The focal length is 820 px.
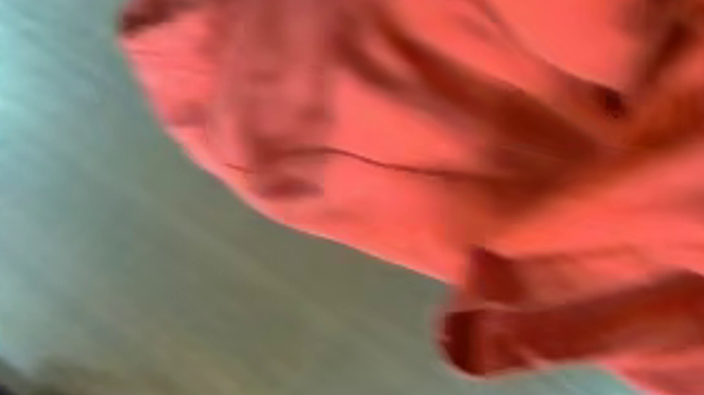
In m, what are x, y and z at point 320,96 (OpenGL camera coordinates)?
(-0.011, 0.034, -0.269)

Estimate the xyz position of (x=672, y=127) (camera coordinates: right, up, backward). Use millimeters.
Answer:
(89, 20, -229)

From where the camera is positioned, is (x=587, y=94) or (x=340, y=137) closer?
(x=587, y=94)

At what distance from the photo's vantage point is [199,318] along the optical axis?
13.85 inches

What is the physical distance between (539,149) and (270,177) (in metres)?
0.09

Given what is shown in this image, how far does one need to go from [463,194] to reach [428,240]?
2.4 cm

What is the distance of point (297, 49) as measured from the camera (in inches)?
9.93

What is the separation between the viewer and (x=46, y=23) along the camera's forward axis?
0.32m

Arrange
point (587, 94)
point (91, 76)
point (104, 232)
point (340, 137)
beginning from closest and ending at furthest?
point (587, 94), point (340, 137), point (91, 76), point (104, 232)

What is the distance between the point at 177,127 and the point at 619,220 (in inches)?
6.12

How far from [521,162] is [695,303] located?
6.7 centimetres

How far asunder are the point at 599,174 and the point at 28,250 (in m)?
0.25

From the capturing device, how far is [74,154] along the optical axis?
1.111ft

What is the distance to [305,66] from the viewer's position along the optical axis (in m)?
0.26

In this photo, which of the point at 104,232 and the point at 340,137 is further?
the point at 104,232

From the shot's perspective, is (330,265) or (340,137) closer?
(340,137)

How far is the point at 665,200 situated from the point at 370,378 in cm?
15.2

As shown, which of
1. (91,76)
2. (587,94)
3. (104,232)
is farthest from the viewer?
(104,232)

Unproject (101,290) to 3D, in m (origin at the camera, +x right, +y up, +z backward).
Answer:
(-0.110, -0.040, -0.362)

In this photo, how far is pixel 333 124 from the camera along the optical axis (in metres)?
0.28

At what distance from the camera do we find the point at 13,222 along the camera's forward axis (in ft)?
1.19

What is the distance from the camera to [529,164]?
271mm

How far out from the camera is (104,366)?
0.38 meters
